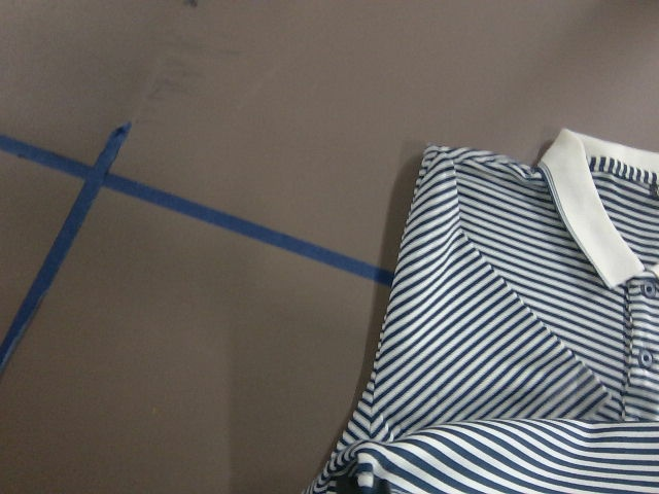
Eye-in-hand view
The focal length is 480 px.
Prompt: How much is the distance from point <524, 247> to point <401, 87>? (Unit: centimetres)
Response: 15.0 cm.

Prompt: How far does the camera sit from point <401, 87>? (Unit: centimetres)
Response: 36.3 cm.

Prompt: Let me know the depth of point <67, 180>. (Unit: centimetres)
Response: 29.7 cm.

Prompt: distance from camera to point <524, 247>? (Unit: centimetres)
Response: 32.2 cm.

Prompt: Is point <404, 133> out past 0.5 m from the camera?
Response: Nope.

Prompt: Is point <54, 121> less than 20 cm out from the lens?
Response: Nope.

